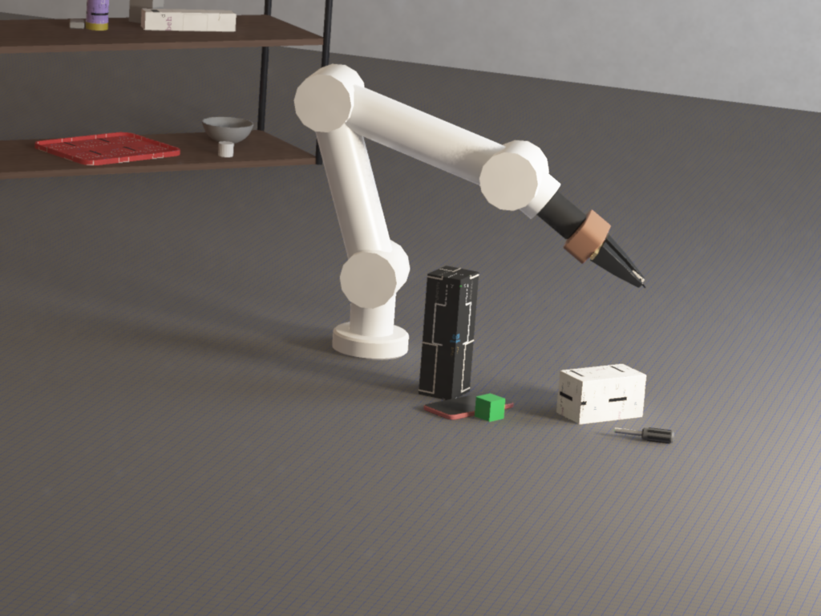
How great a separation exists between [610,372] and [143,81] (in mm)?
2775

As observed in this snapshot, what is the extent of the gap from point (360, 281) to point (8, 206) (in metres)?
1.187

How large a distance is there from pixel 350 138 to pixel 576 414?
2.093 ft

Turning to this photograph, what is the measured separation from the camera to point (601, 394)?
496.7cm

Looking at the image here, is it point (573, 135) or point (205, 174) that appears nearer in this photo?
point (205, 174)

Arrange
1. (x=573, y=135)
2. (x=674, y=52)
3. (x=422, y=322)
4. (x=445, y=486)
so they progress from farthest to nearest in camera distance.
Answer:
(x=674, y=52)
(x=573, y=135)
(x=422, y=322)
(x=445, y=486)

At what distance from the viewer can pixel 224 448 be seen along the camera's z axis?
15.425 feet

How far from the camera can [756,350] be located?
5477mm

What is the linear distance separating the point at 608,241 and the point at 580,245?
69 mm

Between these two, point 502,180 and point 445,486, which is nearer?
point 445,486

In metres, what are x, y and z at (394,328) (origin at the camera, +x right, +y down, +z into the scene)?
(-0.027, 0.036, 5.318)

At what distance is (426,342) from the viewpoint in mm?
5033

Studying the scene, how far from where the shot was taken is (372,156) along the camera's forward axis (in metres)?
6.845

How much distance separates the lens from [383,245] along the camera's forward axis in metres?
5.229

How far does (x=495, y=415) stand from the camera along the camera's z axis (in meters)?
4.945

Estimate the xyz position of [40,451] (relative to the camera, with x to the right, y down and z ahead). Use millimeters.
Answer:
(-565, 220, 4622)

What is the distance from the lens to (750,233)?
637.2 centimetres
